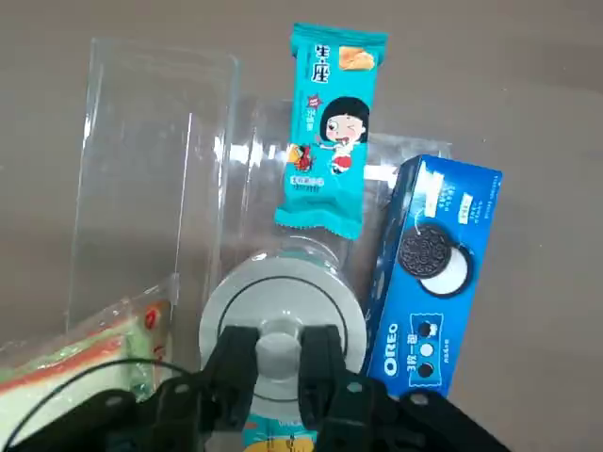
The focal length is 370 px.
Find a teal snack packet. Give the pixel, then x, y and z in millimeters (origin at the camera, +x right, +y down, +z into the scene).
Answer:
(327,133), at (13, -56, 211)

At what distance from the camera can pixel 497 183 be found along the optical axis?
25.7 cm

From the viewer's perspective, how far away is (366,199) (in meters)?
0.338

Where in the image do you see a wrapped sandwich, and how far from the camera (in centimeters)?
[84, 354], 15.5 centimeters

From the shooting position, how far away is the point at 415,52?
13.09 inches

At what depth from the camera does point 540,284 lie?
1.138ft

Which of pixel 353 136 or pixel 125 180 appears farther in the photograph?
pixel 125 180

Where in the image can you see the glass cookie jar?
(303, 251)

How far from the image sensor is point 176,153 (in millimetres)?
333

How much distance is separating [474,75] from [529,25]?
68 mm

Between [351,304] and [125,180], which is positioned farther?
[125,180]

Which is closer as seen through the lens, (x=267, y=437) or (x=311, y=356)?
(x=311, y=356)

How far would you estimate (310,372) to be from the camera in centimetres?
11.7

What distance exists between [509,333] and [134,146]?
395mm

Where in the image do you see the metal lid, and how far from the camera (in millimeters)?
(282,311), 160 millimeters

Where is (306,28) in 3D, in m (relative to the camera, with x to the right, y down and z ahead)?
(0.001, -0.120, 0.217)

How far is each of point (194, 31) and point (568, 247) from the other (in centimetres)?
40.4

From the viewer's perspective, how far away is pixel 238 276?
0.552 ft

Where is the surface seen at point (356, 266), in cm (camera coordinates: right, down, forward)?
(4.9, 3.5, 34.2)

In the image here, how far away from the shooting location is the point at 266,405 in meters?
0.167

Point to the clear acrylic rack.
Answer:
(152, 170)

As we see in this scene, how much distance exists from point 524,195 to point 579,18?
16.9cm

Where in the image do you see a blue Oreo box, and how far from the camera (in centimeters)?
(431,273), 25.9 centimeters
